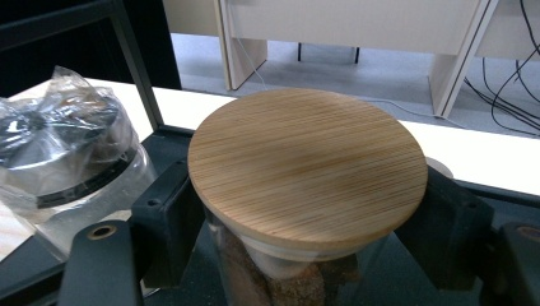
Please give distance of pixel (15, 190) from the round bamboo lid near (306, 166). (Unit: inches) ~4.1 inches
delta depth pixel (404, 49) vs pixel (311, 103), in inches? Approximately 48.9 inches.
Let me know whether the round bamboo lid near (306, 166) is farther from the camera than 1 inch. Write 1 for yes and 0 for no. 1
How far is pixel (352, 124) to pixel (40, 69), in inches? Roughly 44.5 inches in a straight line.
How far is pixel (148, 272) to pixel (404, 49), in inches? Around 59.9 inches, point to point.
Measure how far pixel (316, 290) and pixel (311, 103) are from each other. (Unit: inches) I get 2.0 inches.
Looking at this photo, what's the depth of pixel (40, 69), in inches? Close to 34.5 inches.
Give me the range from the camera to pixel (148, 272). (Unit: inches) 2.6 inches, roughly.
